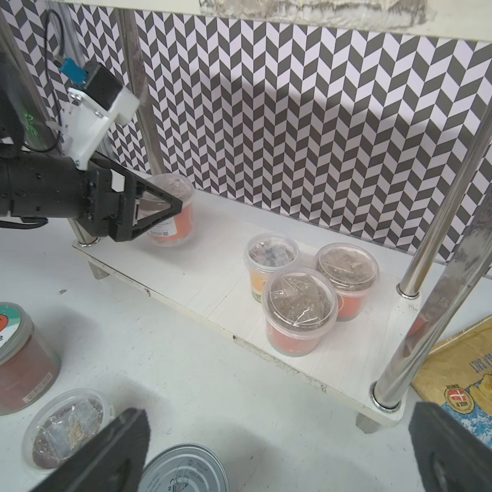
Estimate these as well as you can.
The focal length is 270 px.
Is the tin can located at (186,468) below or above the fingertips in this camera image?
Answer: below
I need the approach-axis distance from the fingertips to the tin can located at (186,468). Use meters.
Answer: ~0.057 meters
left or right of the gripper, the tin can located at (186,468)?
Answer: left
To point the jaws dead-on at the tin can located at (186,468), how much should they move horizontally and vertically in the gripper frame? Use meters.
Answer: left: 0.062 meters; down: 0.141 meters
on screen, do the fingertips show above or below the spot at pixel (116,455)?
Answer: above
